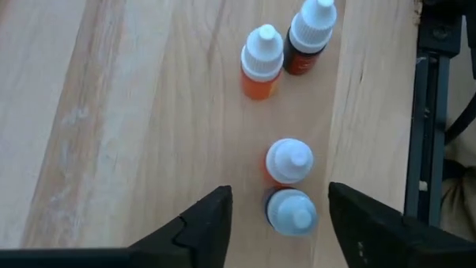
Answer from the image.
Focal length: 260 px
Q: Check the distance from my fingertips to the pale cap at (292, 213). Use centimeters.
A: 2.7cm
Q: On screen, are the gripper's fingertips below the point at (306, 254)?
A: no
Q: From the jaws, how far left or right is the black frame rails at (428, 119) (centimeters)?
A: 8.5cm right
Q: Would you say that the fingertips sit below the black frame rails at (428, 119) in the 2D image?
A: yes
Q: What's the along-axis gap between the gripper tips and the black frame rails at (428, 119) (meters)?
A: 0.041m
